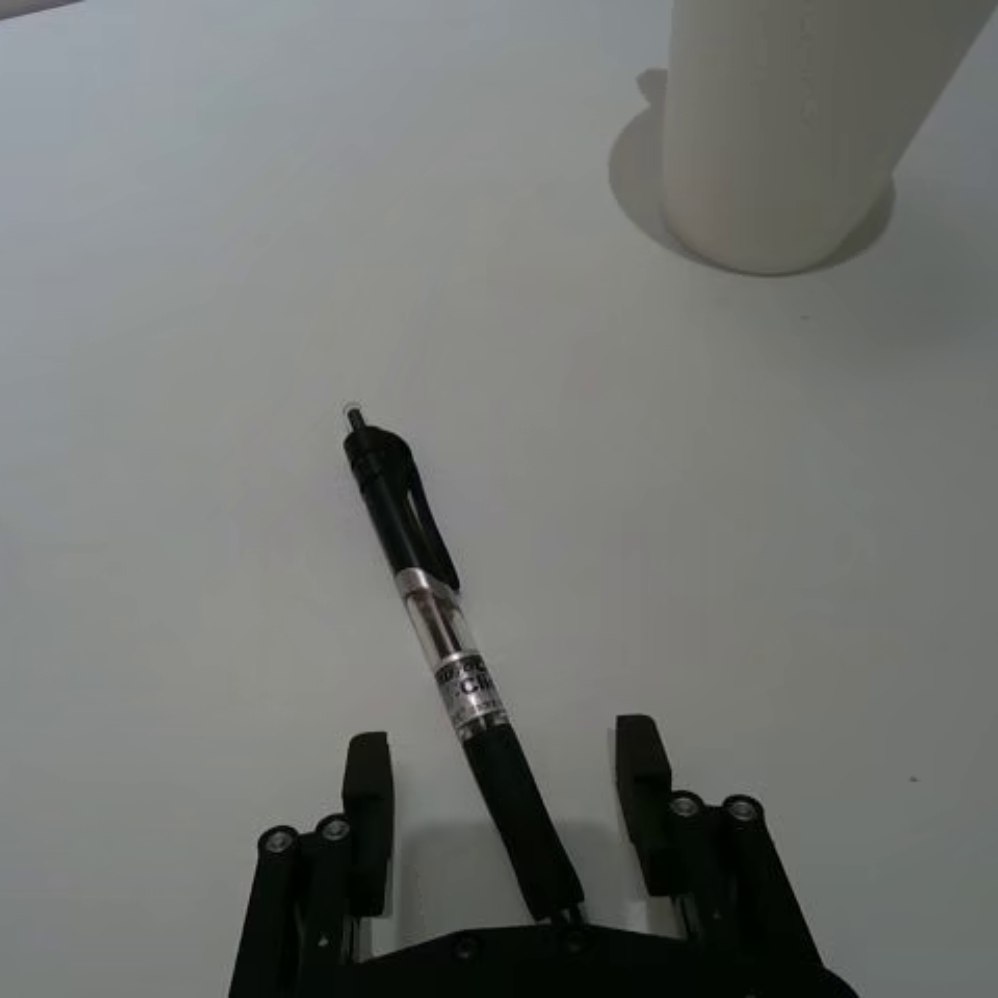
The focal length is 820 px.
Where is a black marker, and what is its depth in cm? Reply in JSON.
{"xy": [377, 456], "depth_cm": 20.5}
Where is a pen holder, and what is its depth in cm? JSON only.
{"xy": [797, 98], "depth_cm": 19.2}
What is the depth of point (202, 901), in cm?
16.7
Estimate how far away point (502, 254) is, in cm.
25.1
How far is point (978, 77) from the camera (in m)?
0.29
